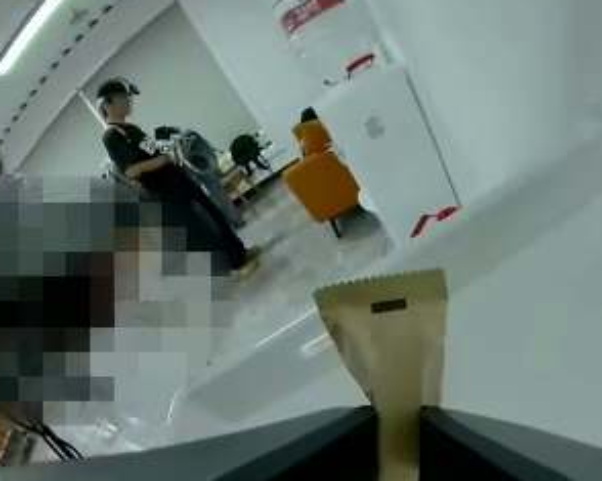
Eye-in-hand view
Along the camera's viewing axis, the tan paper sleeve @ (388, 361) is 9.9cm out.
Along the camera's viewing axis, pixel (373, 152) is 94.0cm out.
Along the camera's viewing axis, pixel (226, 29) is 364.2cm out.
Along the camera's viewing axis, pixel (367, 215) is 202.8cm out.
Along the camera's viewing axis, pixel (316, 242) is 223.0cm out.
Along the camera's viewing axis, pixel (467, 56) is 43.3cm out.
